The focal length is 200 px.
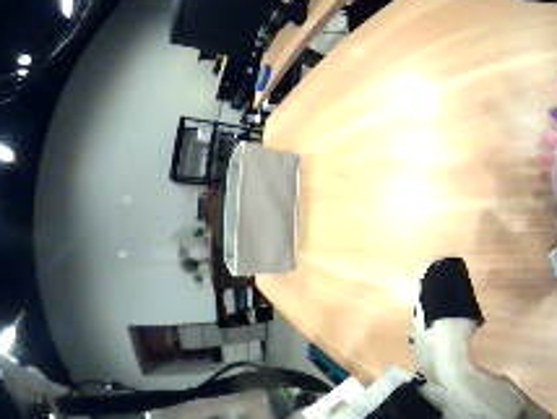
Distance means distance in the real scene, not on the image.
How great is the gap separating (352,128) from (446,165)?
20.2 cm

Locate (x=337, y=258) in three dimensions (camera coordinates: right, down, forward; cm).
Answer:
(11.1, 9.7, 36.0)

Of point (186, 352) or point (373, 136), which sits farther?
point (186, 352)

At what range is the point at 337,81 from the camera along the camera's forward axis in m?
0.392

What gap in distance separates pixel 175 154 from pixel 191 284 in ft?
5.704

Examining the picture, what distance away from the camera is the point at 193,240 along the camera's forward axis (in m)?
2.563

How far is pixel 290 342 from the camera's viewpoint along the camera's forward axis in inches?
85.68

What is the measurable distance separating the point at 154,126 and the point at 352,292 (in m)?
3.215

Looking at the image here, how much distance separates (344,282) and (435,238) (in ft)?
0.634

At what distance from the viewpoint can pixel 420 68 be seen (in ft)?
0.649

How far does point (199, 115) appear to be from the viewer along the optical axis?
2.750 meters

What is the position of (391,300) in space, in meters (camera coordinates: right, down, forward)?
(0.158, 0.134, 0.235)

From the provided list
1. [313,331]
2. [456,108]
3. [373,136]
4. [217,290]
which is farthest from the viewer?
[217,290]

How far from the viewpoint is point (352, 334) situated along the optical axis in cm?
30.2

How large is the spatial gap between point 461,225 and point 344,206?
0.210 metres

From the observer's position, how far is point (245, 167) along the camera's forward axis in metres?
0.472

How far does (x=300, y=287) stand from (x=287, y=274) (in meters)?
0.083

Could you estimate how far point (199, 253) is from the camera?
2.565 metres

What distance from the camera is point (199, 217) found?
2.517 meters

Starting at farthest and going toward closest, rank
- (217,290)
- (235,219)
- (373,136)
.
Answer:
(217,290) > (235,219) > (373,136)

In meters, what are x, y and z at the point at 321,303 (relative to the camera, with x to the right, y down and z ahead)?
(0.088, 0.208, 0.400)

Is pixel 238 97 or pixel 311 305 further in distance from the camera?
pixel 238 97

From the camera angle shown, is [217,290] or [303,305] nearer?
[303,305]
